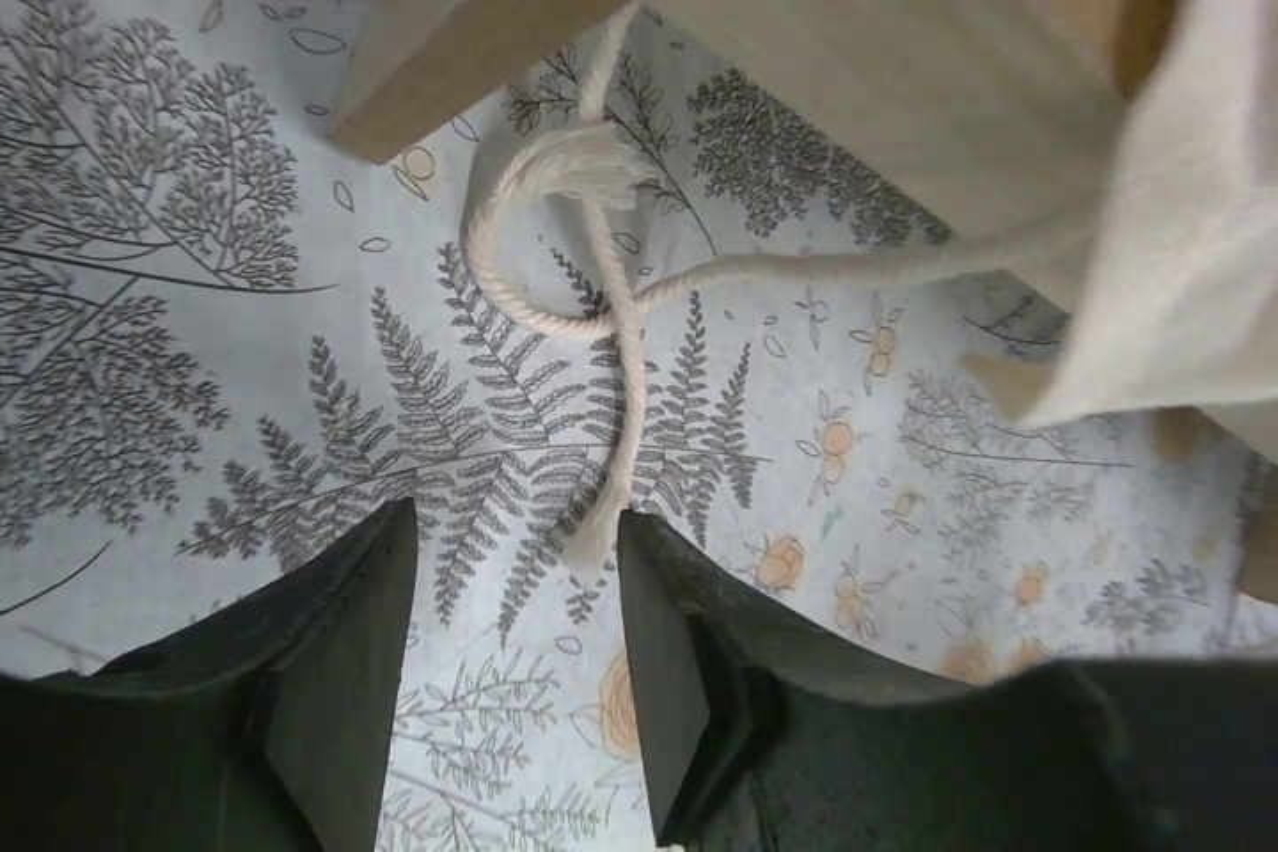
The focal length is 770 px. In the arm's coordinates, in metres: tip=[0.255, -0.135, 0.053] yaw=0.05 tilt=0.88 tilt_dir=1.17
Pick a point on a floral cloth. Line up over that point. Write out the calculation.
Floral cloth: pixel (146, 347)
Going straight down, the gripper lands at: (441, 494)
Error right in the picture ~ -0.063 m
Error up in the picture ~ 0.035 m
Picture right, in the arm's axes = (cos(yaw), sin(yaw)) = (cos(0.05), sin(0.05)) = (0.999, 0.050)
Picture up, in the arm's axes = (-sin(yaw), cos(yaw)) = (-0.050, 0.999)
Move = error right * picture right + error up * picture up = -0.063 * (0.999, 0.050) + 0.035 * (-0.050, 0.999) = (-0.065, 0.032) m
New position = tip + move = (0.255, -0.135) + (-0.065, 0.032) = (0.190, -0.103) m
Distance to move = sqrt((-0.065)**2 + 0.032**2) = 0.072 m
Lined up already (within 0.02 m)? 0.072 >= 0.02, so no
